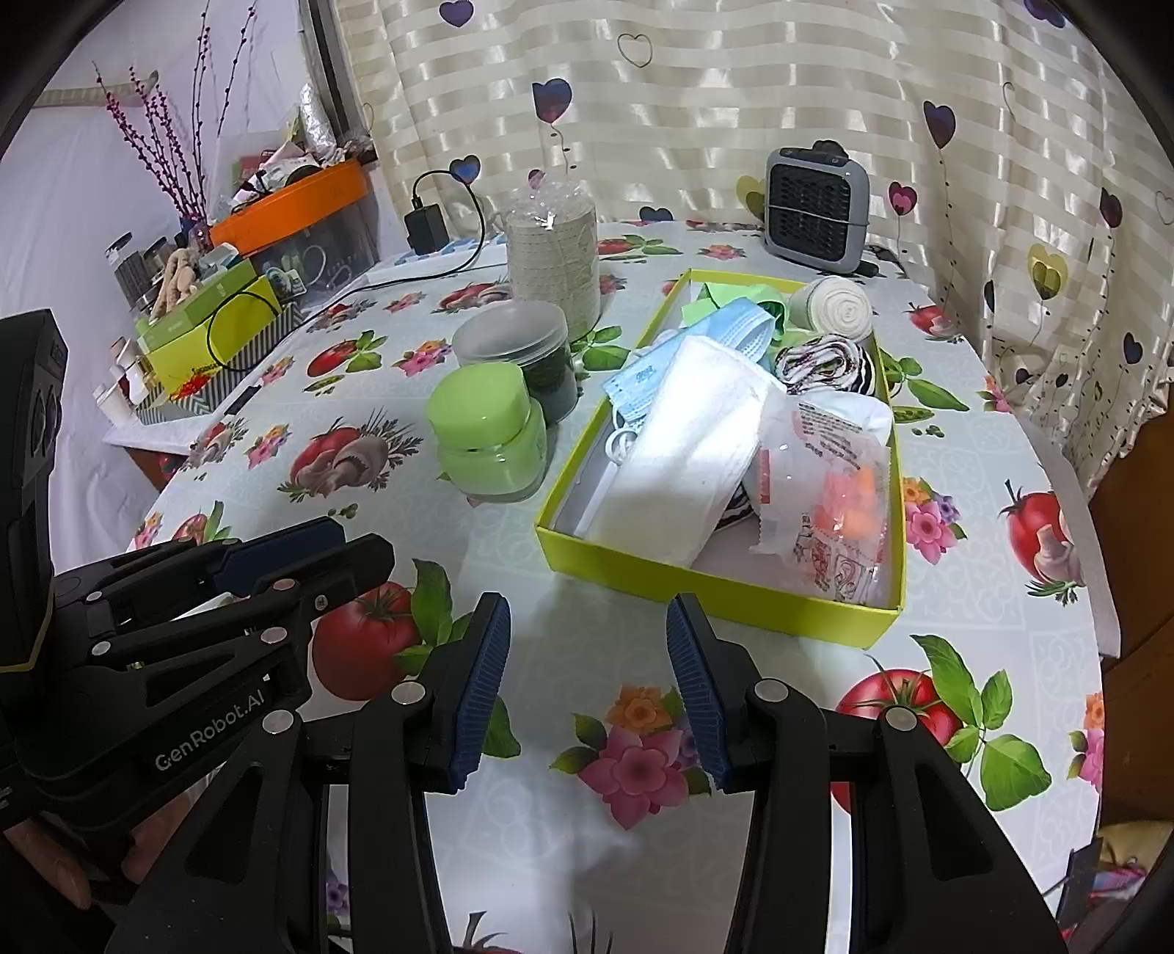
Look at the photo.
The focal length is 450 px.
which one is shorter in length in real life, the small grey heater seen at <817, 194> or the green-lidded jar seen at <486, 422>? The green-lidded jar
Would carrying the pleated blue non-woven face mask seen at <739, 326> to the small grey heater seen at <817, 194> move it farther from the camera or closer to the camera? Farther
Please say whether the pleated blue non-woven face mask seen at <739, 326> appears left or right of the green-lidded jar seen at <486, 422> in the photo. Right
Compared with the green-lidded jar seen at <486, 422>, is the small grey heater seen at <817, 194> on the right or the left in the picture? Right
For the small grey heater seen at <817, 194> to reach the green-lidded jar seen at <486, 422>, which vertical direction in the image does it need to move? Down
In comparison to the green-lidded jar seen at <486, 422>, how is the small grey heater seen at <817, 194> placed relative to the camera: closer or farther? Farther
